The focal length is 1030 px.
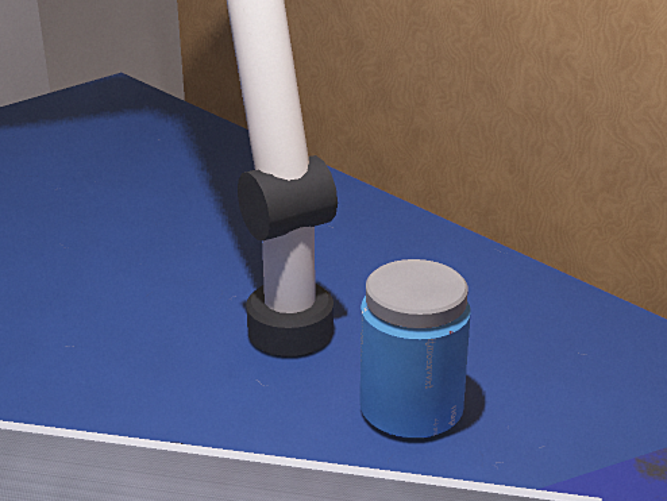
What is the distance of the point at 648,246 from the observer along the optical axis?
1.001 meters

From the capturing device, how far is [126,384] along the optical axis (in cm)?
80.4

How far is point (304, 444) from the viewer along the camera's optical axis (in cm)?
74.3

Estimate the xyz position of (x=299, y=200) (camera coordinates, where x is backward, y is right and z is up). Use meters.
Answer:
(-0.773, -0.026, 0.037)

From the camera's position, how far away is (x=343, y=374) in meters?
0.815

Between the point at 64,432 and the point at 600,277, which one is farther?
the point at 600,277

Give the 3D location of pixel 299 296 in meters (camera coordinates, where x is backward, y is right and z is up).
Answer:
(-0.821, -0.027, -0.036)

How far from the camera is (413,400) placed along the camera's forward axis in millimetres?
724

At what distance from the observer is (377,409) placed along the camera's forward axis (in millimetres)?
742

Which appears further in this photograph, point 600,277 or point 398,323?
point 600,277

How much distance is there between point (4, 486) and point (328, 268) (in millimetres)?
381

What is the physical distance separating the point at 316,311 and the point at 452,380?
147 millimetres

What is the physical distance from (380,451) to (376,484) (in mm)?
132

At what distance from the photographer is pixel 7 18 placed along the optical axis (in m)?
2.218

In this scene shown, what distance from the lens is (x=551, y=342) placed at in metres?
0.852

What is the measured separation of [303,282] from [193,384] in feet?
0.380
